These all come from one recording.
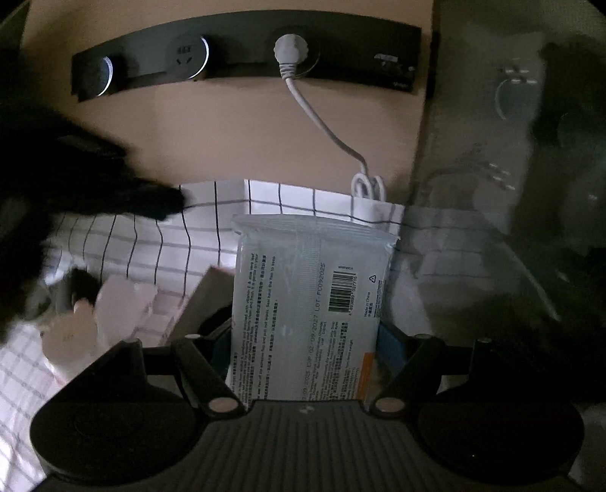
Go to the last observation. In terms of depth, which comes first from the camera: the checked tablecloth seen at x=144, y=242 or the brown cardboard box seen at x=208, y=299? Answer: brown cardboard box
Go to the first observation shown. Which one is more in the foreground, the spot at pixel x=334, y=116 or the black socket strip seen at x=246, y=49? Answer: black socket strip seen at x=246, y=49
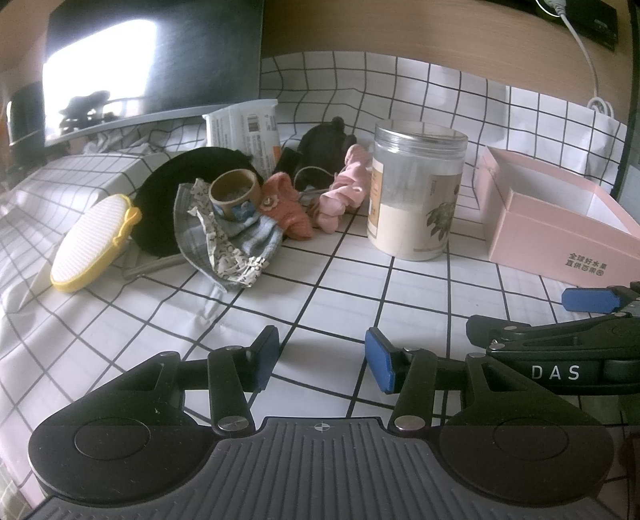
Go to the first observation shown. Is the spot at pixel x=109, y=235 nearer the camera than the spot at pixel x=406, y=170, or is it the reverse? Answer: spot at pixel x=406, y=170
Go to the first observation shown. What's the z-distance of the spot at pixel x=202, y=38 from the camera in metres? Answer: 0.228
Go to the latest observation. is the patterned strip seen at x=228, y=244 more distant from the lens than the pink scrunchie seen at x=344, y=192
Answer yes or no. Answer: No.
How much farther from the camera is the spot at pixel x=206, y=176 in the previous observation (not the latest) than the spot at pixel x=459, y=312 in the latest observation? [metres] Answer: 0.165
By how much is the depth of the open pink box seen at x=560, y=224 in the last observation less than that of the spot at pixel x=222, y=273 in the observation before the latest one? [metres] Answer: 0.178
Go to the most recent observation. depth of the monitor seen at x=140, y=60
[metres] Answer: 0.334
